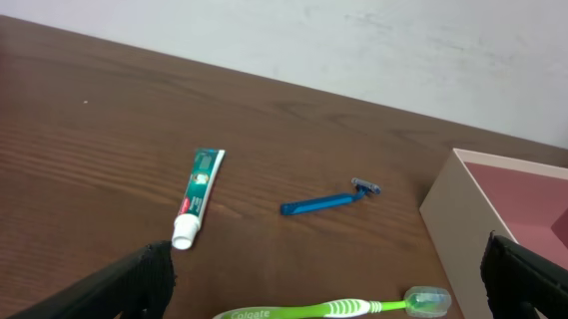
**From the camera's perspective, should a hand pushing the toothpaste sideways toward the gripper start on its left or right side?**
Left

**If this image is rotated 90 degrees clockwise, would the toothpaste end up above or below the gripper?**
Above

